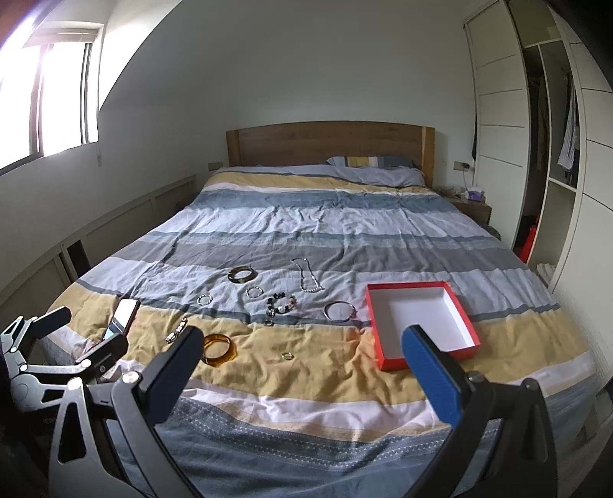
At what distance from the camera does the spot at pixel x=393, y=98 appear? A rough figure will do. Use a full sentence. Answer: Relative to the camera, the spot at pixel x=393, y=98 sits at a depth of 157 cm.
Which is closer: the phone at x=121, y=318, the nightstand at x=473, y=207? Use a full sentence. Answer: In the depth comparison of the phone at x=121, y=318 and the nightstand at x=473, y=207, the closer one is the phone.
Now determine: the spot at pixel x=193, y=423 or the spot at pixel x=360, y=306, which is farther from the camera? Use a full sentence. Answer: Of the spot at pixel x=193, y=423 and the spot at pixel x=360, y=306, the more distant from the viewpoint is the spot at pixel x=360, y=306.
